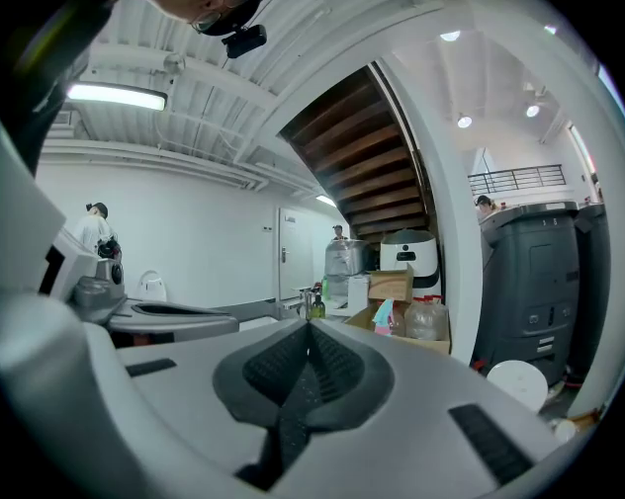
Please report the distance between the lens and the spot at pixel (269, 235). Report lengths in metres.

2.94

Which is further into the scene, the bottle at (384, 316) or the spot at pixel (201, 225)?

spot at pixel (201, 225)

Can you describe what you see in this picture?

A fisheye view of a white-walled room shows a grey gripper up close, a wooden staircase seen from below, boxes and assorted items beneath it, large dark bins on the right, and a few people around.

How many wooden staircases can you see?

I can see one wooden staircase.

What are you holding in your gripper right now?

My gripper doesn't appear to be holding anything.

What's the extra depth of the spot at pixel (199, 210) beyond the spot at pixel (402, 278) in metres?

1.07

